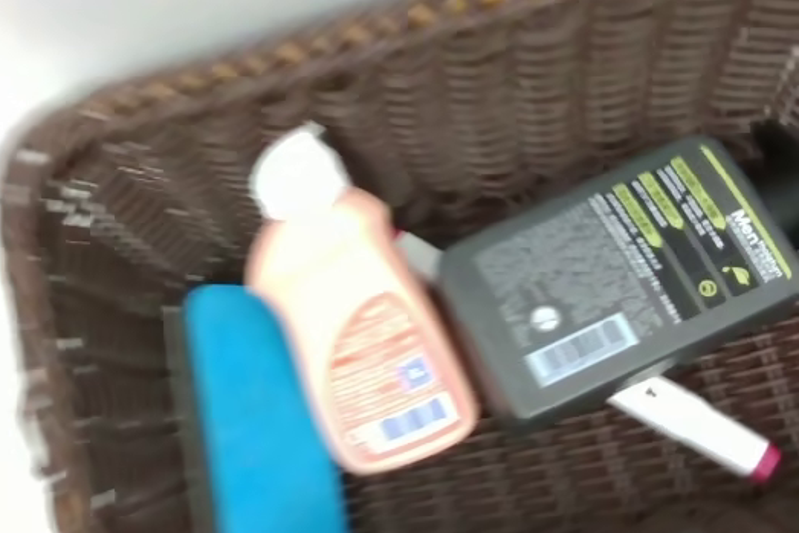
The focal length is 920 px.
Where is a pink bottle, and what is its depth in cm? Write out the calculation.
Pixel: (390, 397)
Edges: (268, 149), (423, 459)
Size in the image = sqrt((423 - 268)^2 + (459 - 149)^2) = 347 px
Real size ≈ 11.1 cm
Depth = focal length * real size / size in the image = 920 * 11.1 / 347 = 29.4 cm
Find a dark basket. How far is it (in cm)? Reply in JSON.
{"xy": [471, 96], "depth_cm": 30.3}
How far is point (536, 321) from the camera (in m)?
0.287
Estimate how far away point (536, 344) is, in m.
0.285
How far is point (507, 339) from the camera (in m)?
0.287
